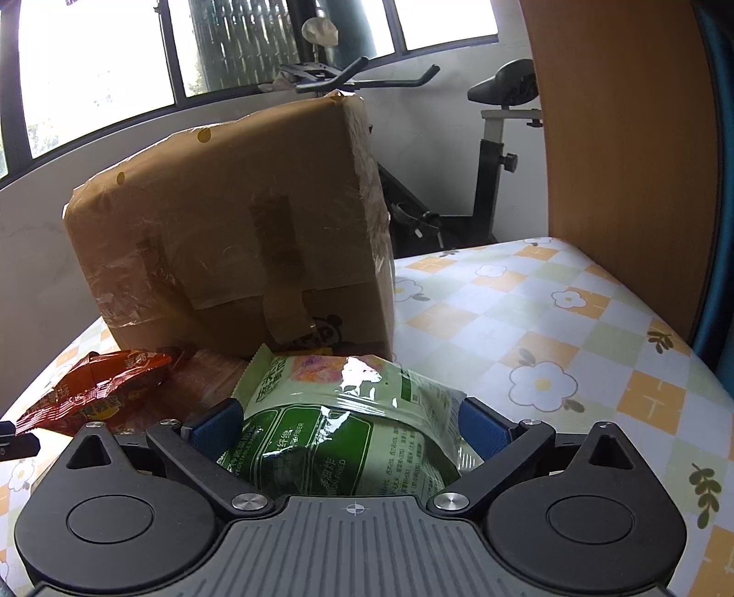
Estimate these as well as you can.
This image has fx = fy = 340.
Input: Looking at this photo, what's the depth of the exercise bike, in millimetres?
Output: 777
Input: Give the 3D distance separating the green bag at (349, 404) and the spot at pixel (419, 30). I need it in millimetres.
Output: 1577
Input: How far does the spot at pixel (479, 378) lie from the point of view of this shot, in millimetres?
Output: 256
Input: Give a pixel on a cardboard box, and its distance along the optical axis in millimetres.
Output: (230, 229), 225 mm
Input: I want to know how far the spot at pixel (374, 59) is from the camera. I need it in millimetres.
Output: 1236
